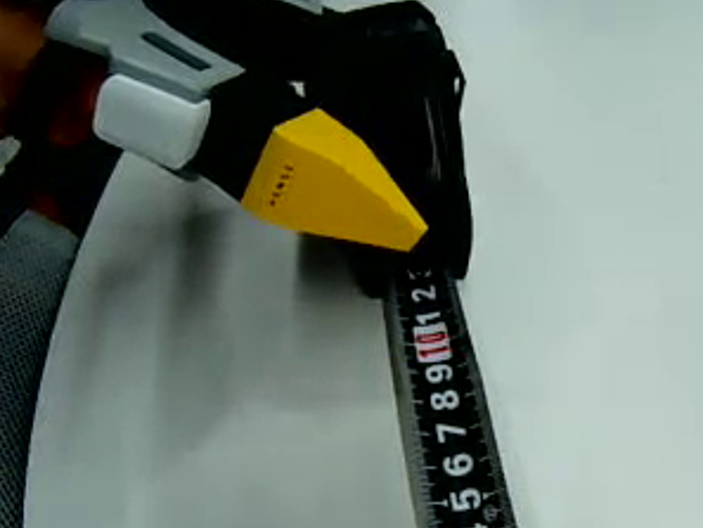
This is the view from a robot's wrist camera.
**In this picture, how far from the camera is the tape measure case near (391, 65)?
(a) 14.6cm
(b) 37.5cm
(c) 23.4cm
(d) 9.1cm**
a

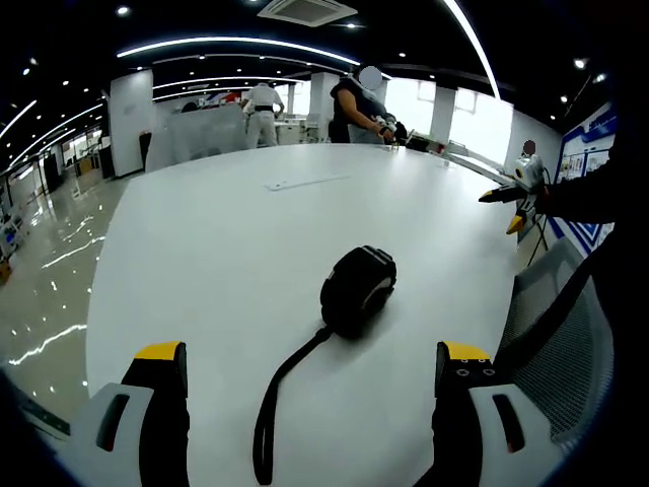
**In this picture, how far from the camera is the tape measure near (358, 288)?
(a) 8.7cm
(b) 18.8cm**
b

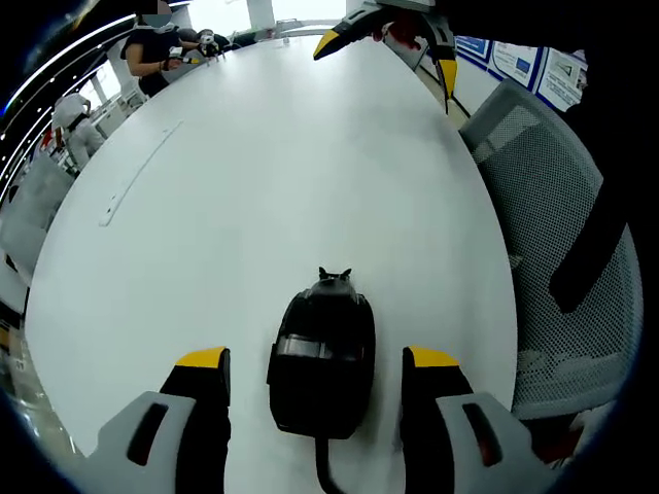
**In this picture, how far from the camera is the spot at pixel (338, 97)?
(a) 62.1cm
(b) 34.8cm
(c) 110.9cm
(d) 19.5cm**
b

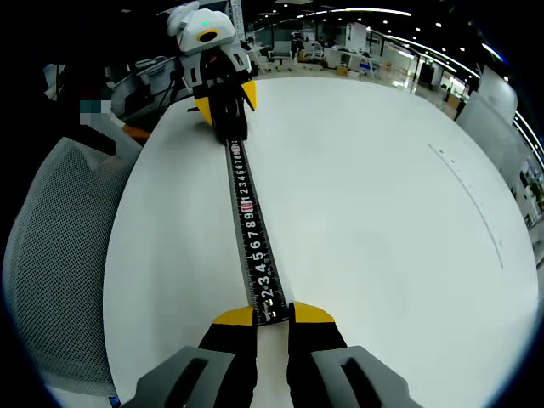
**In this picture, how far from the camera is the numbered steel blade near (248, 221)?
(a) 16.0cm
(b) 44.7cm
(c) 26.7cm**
a

